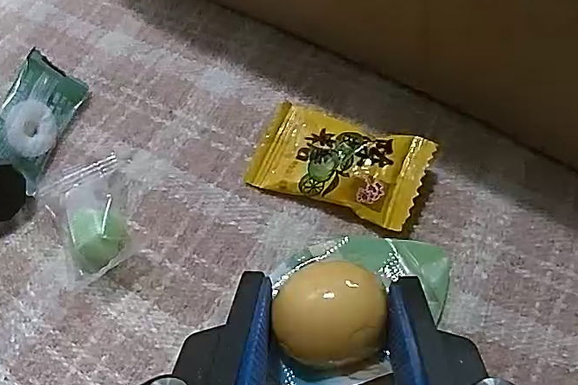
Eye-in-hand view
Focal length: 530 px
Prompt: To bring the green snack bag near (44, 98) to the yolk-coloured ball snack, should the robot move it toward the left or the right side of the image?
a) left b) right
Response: b

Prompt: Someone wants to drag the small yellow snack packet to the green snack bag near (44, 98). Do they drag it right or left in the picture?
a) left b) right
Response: a

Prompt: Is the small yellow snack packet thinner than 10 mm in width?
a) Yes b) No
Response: b

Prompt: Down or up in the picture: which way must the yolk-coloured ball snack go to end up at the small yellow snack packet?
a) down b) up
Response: b

